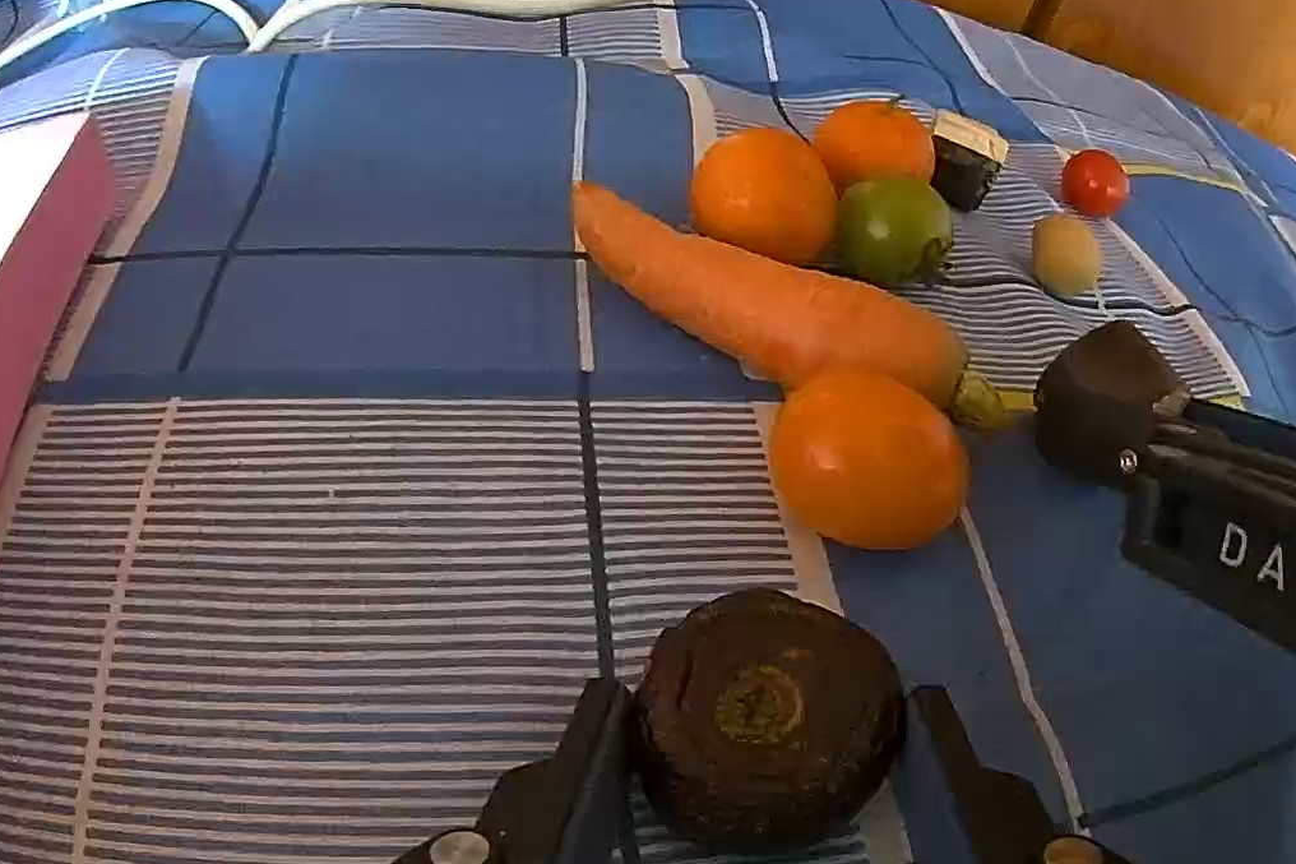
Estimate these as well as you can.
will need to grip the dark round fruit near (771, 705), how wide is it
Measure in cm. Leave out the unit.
3.7
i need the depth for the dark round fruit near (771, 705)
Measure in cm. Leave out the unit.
10.6
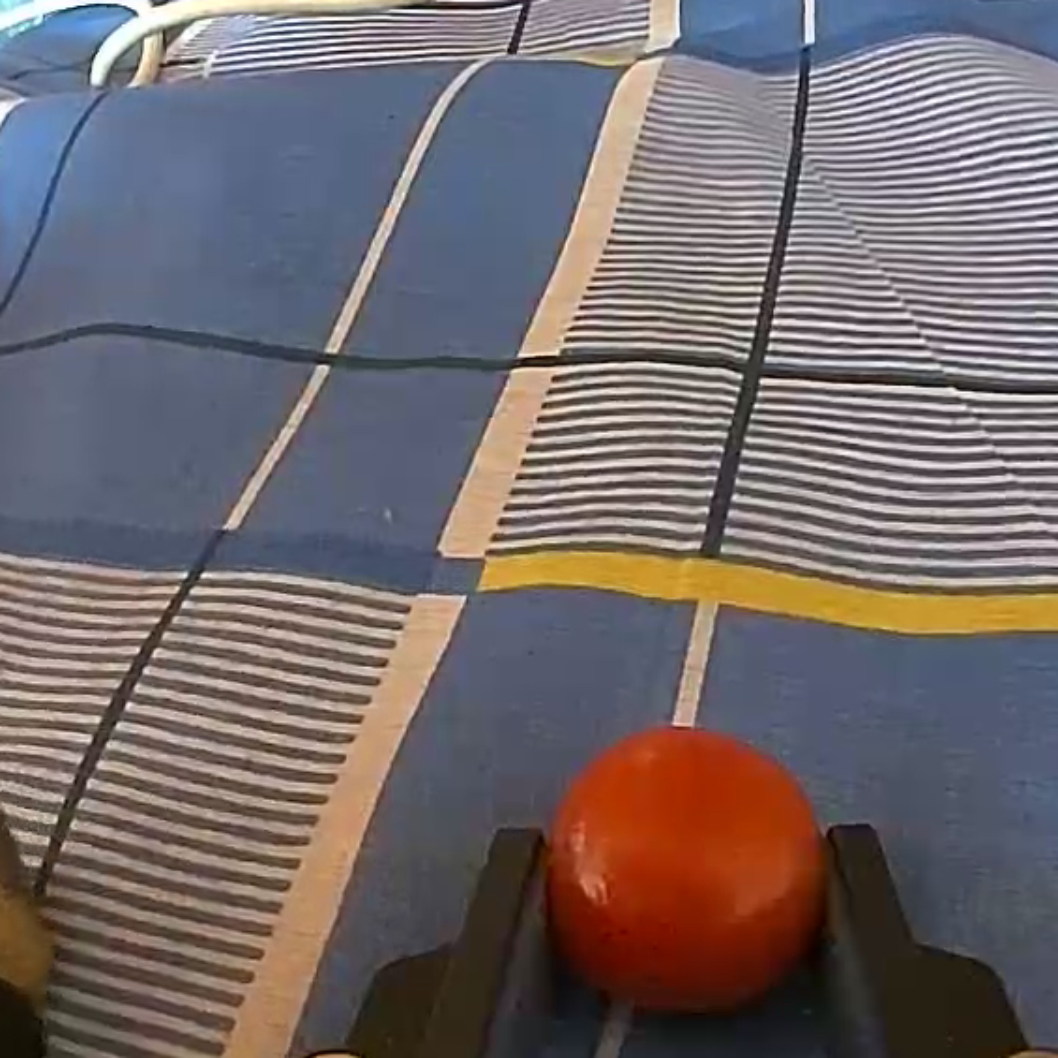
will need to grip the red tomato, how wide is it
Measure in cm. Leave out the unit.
2.7
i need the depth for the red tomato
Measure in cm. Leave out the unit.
10.5
